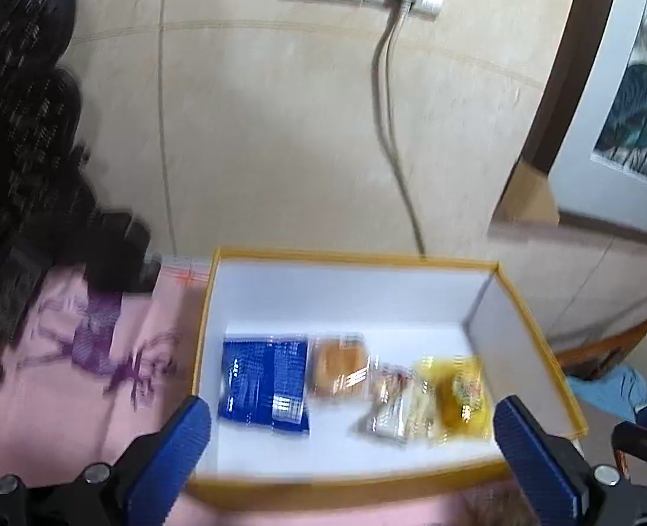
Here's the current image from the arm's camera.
Input: Estimate depth: pixel <391, 295>. Give it in inches. Answer in a sentence.
Output: The depth is 16.4 inches.
Input: Report the point-to-point distance between pixel <391, 295> and pixel <446, 235>. Give it in inches. Tell me briefly.
Output: Roughly 7.1 inches in a straight line.
Input: How far does the camera sit from pixel <446, 235>? Give it in inches. Tell me briefly.
Output: 21.1 inches from the camera.
Input: How far is pixel <393, 283> from pixel <248, 133>? Give it in inches. Tell me briefly.
Output: ~9.7 inches
Input: Could you estimate how far pixel <512, 65> is from the camera? Give it in inches. Answer in a sentence.
Output: I'd say 14.4 inches.
Input: what depth is pixel <360, 131> at
Give it in inches. Tell me briefly.
Output: Roughly 16.7 inches.
Input: Estimate the distance from the camera to pixel <248, 133>. Give it in inches. Tell me briefly.
Output: Roughly 16.3 inches from the viewpoint.
